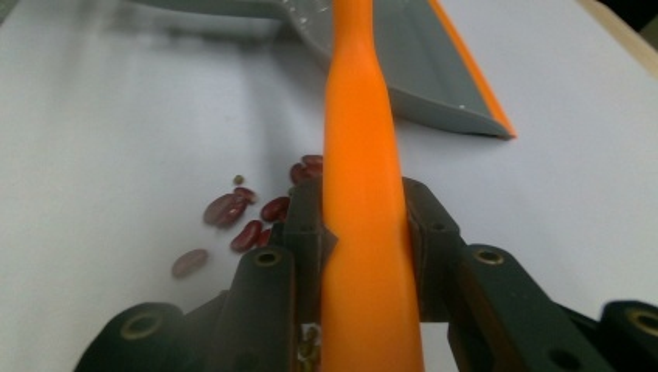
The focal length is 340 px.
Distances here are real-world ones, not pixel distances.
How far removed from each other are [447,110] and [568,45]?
0.210 m

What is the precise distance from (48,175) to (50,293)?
0.189 ft

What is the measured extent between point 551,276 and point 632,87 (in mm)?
228

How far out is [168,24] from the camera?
22.9cm

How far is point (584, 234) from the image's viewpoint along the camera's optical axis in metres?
0.184

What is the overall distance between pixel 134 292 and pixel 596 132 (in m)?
0.300

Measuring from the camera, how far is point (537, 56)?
0.289 m

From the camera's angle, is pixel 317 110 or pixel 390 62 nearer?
pixel 317 110

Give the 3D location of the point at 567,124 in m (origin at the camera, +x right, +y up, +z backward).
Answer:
(0.170, 0.043, -0.239)

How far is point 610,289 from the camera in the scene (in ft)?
0.547

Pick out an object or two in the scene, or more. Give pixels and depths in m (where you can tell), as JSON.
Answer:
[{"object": "brush", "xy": [360, 155]}, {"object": "grey dustpan", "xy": [435, 70], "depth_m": 0.244}]

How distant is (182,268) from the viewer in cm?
13.8

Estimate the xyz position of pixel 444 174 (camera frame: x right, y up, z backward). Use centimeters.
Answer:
(6.6, 0.6, -19.3)

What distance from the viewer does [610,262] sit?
0.176 m

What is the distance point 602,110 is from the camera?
256mm

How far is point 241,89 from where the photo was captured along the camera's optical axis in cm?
20.5

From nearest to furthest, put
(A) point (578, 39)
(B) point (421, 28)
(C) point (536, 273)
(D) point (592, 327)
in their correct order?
(D) point (592, 327)
(C) point (536, 273)
(B) point (421, 28)
(A) point (578, 39)

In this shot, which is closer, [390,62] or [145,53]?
[145,53]
